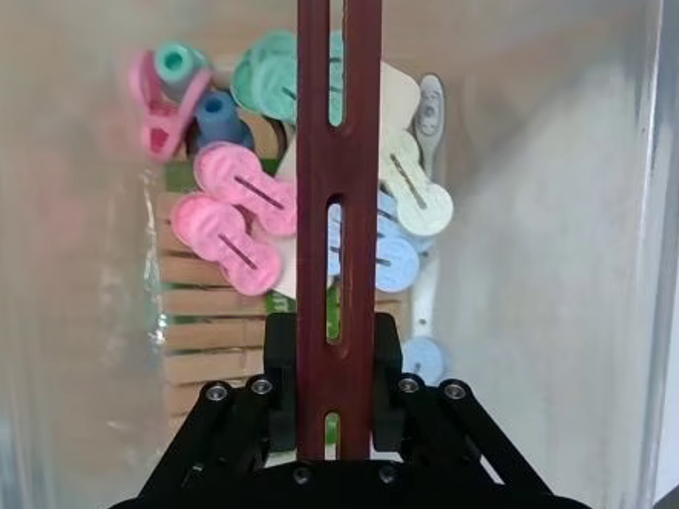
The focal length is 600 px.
From the viewpoint of this photo, pixel (558, 508) is 116 mm away.
Looking at pixel (676, 436) and pixel (452, 453), what sits nearer the lens is pixel (452, 453).
Of pixel (664, 469) and pixel (387, 407), the lower depth value goes to pixel (387, 407).
